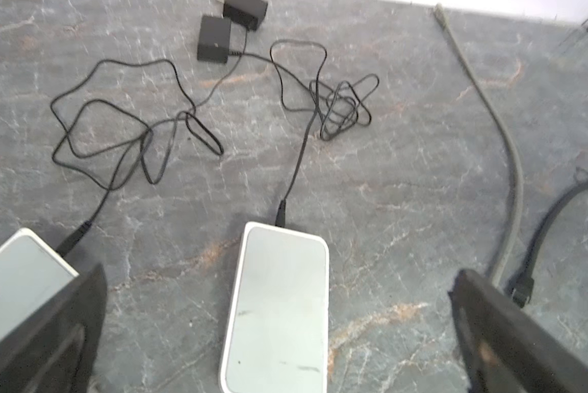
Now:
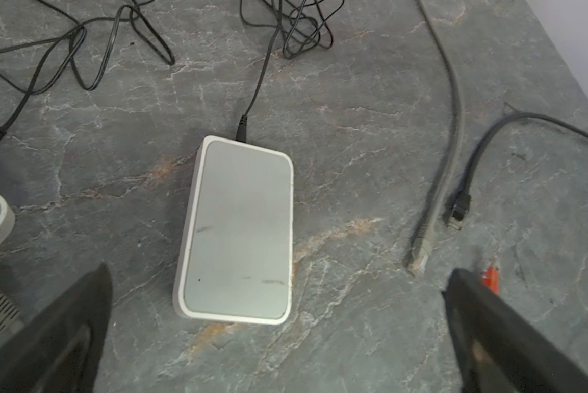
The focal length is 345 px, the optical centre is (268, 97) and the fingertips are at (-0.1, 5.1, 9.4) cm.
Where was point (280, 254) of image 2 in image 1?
[315, 340]
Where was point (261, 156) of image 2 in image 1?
[295, 240]
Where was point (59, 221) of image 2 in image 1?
[127, 300]
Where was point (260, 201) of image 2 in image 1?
[295, 284]
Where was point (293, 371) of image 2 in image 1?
out of view
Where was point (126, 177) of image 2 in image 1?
[181, 260]
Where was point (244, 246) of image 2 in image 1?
[281, 330]
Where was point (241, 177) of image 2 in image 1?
[277, 260]
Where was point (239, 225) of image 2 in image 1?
[276, 308]
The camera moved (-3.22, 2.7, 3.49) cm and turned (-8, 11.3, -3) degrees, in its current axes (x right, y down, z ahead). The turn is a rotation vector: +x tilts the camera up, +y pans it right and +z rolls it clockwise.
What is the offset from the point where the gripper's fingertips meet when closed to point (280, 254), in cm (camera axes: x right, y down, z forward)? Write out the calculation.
Match in image 1: (315, 340)
Lens distortion: small
With the camera's turn undone = (315, 340) rotated by (8, -11.3, 3) degrees = (235, 273)
Shift in x = 235 - 280 = -45 px
Pixels from centre = 235 - 268 = -33 px
Depth = (focal length · move right - pixels from centre · move ahead) / shift = (345 · (-3.22) - (-33) · 3.49) / (-45) = (-1110.9 - (-115.17)) / (-45) = -995.73 / (-45) = 22.1 cm
Right of the camera ≈ 0.7 cm
Down from the camera ≈ 9.4 cm
Offset = (right, down, depth) - fingertips = (0.7, 9.4, 22.1) - (-0.1, 5.1, 9.4) = (0.8, 4.3, 12.7) cm
Would closing now pinch that exact spot? no
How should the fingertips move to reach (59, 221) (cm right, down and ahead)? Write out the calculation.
Match in image 1: (127, 300)
Lens distortion: small, but non-square pixels can throw off triangulation
Depth by eye ≈ 20.5 cm
Right of the camera ≈ -12.5 cm
Down from the camera ≈ 6.9 cm
Offset = (right, down, depth) - fingertips = (-12.5, 6.9, 20.5) - (-0.1, 5.1, 9.4) = (-12.4, 1.8, 11.1) cm
Would closing now pinch that exact spot? no
